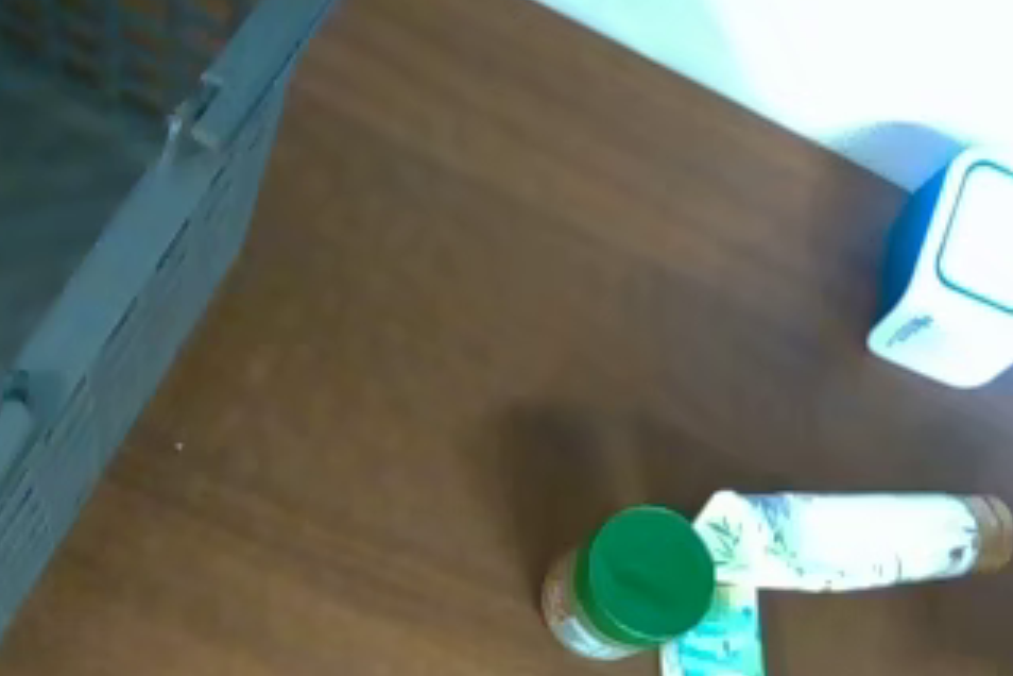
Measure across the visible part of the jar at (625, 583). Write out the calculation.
Actual size: about 6.1 cm
Edge pixels: (594, 536), (665, 643)
Size in the image = sqrt((665 - 594)^2 + (643 - 536)^2) = 128 px
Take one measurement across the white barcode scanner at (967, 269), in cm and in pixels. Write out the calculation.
Actual size: about 13.7 cm
Edge pixels: (931, 375), (1005, 164)
Size in the image = sqrt((1005 - 931)^2 + (375 - 164)^2) = 224 px
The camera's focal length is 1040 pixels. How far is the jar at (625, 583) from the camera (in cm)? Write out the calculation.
Depth = focal length * actual size / size in the image = 1040 * 6.1 / 128 = 49.6 cm
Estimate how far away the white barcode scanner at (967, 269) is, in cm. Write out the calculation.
Depth = focal length * actual size / size in the image = 1040 * 13.7 / 224 = 63.6 cm
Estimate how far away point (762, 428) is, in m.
0.64
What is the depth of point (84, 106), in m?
0.57
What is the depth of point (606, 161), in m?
0.67
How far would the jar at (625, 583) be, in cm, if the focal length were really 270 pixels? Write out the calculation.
Depth = focal length * actual size / size in the image = 270 * 6.1 / 128 = 12.9 cm
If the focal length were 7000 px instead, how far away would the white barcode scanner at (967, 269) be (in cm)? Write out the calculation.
Depth = focal length * actual size / size in the image = 7000 * 13.7 / 224 = 428.1 cm
